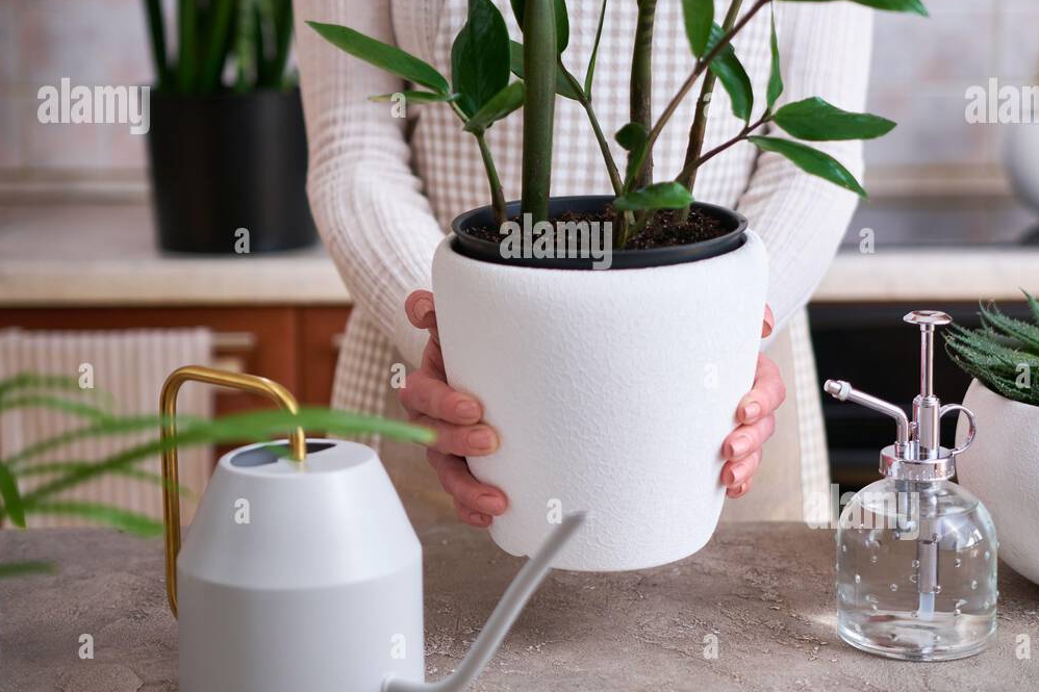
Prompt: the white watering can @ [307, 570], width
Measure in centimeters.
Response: roughly 12.8 centimeters

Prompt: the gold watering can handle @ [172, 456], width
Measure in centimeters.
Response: roughly 7.2 centimeters

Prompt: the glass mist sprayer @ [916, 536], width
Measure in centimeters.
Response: roughly 8.4 centimeters

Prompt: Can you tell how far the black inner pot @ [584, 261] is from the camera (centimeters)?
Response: roughly 107.7 centimeters

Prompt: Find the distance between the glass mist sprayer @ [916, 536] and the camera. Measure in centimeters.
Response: roughly 117.5 centimeters

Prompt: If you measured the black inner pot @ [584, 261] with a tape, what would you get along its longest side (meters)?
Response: roughly 0.147 meters

